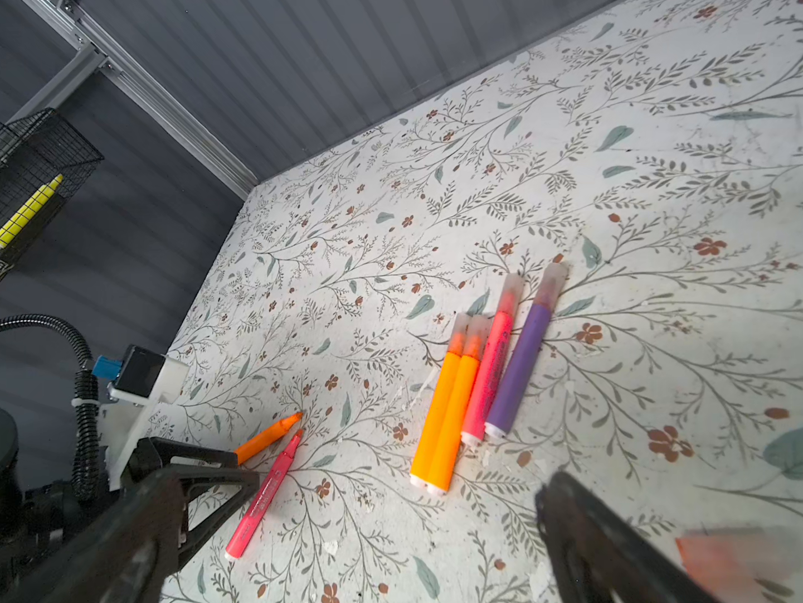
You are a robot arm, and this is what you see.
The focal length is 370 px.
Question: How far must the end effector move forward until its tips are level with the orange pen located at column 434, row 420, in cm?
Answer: approx. 14.9 cm

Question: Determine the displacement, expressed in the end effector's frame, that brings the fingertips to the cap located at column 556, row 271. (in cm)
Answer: right 15.8 cm / down 4.0 cm / forward 20.3 cm

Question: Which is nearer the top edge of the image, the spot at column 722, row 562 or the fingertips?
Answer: the fingertips

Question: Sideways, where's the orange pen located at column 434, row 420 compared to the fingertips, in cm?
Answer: right 5.9 cm

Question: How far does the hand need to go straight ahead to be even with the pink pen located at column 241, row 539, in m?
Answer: approx. 0.149 m

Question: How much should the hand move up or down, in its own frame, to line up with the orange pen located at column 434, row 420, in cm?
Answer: down 13.3 cm

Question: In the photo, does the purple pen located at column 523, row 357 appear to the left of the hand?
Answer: no

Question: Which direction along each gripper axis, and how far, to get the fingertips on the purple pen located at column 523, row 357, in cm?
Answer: right 12.1 cm / down 8.3 cm / forward 15.6 cm

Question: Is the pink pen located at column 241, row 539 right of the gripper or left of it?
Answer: left

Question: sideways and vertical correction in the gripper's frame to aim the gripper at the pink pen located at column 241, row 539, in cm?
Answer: left 10.9 cm / down 27.2 cm

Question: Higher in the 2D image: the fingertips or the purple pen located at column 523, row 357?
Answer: the purple pen located at column 523, row 357

